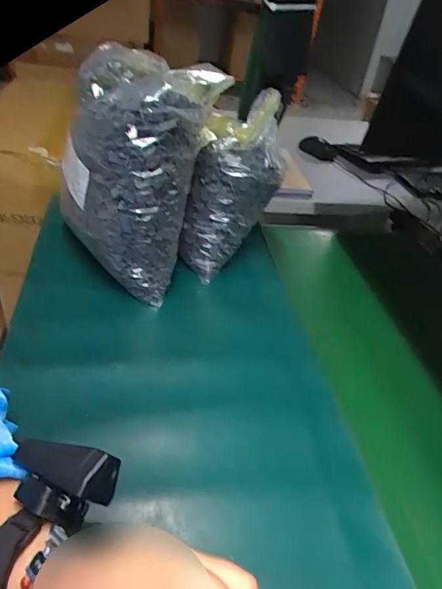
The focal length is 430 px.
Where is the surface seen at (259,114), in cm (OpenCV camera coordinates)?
(4.7, -21.9, 52.4)

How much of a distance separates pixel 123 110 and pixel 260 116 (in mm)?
166

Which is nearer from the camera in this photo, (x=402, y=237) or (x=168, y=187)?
(x=168, y=187)

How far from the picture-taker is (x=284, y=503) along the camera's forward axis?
0.380 meters

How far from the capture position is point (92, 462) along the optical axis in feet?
0.881

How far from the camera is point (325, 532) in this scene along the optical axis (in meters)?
0.358

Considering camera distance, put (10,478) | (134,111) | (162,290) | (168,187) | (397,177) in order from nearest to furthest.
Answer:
(10,478)
(134,111)
(168,187)
(162,290)
(397,177)

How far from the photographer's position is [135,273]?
1.769 feet

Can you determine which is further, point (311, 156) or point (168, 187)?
point (311, 156)

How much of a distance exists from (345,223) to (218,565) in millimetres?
749

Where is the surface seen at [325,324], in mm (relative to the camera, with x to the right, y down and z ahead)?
(139, 40, 572)

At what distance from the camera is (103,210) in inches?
20.18

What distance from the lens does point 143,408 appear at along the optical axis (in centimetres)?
45.4

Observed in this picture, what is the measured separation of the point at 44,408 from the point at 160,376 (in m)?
0.123

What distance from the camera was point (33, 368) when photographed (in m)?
0.466

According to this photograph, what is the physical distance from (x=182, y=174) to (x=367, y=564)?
43.2 cm

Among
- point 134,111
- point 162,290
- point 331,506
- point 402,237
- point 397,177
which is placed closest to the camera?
point 331,506

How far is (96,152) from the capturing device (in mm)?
478

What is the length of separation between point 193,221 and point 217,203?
0.043m

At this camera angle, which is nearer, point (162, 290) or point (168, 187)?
point (168, 187)

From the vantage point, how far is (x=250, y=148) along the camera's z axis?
0.553 m

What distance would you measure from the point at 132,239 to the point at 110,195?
0.058 metres

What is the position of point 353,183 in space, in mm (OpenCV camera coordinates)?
(297, -248, 966)
